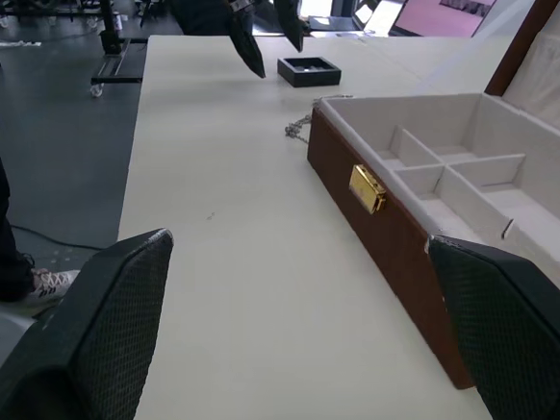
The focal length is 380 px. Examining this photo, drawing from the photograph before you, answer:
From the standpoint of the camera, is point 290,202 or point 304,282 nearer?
point 304,282

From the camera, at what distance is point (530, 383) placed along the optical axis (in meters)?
0.065

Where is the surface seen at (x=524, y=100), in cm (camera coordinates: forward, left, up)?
(33.5, -21.8, 9.8)

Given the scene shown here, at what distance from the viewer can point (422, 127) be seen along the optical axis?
34.7 centimetres

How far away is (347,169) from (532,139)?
0.531 feet

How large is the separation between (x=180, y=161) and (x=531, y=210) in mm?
286

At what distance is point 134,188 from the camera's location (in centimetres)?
29.0

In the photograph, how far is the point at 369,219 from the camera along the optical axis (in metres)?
0.244

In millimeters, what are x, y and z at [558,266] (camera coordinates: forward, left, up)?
(208, -155, -32)

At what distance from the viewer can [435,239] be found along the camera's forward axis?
0.317ft

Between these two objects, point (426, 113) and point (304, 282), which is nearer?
point (304, 282)

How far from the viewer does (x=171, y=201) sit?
28.0cm

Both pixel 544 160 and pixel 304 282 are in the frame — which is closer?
pixel 304 282

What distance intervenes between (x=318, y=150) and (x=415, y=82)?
30.6cm

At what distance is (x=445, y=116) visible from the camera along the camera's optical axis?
1.145 ft

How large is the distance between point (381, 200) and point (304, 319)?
0.267 ft

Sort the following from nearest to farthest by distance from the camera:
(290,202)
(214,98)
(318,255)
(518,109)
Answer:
(318,255), (290,202), (518,109), (214,98)

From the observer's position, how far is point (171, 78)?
48.9cm

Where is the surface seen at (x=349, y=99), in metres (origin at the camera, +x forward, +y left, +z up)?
(0.316, -0.058, 0.092)

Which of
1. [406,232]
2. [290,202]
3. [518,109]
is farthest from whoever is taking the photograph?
[518,109]

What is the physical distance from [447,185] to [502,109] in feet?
0.343

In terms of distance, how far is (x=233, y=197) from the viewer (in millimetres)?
290

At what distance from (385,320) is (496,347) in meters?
0.139
